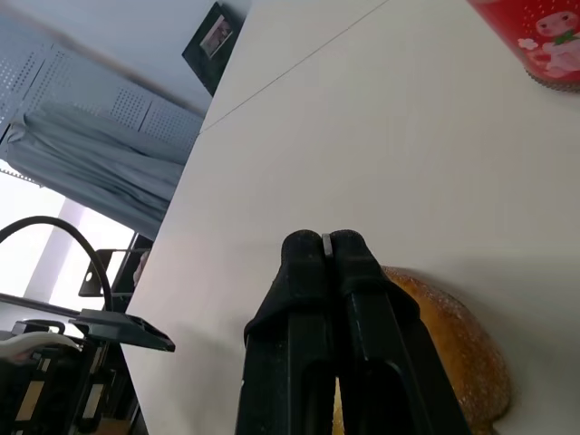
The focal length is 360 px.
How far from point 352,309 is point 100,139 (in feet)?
4.460

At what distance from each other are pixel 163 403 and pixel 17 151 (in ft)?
3.713

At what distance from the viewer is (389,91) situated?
8.64 inches

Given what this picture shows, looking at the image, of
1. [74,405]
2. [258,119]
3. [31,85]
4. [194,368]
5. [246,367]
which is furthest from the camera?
[31,85]

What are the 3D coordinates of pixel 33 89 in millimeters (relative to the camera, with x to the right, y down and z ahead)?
(-809, -418, 1145)

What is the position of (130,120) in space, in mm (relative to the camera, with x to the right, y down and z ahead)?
(-561, -359, 1298)

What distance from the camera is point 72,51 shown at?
1220 millimetres

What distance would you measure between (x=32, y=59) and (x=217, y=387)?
1.345 metres

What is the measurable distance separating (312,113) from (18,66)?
126.8cm

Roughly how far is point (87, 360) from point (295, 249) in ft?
0.701

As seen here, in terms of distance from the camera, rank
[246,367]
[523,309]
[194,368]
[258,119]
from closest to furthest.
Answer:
[246,367]
[523,309]
[194,368]
[258,119]

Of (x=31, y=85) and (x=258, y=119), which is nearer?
(x=258, y=119)

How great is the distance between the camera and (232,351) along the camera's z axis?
0.830ft

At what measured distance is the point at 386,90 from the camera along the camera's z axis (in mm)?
222

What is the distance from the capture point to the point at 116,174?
48.71 inches

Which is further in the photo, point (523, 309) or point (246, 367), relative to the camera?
point (523, 309)

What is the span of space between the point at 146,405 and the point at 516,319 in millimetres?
355

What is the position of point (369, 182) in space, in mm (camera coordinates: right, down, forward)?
(47, -20, 202)

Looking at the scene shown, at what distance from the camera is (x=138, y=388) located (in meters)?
0.396

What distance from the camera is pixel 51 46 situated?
1181 millimetres

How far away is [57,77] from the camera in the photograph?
1184mm

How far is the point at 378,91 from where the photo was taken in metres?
0.229

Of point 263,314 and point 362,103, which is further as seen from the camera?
point 362,103
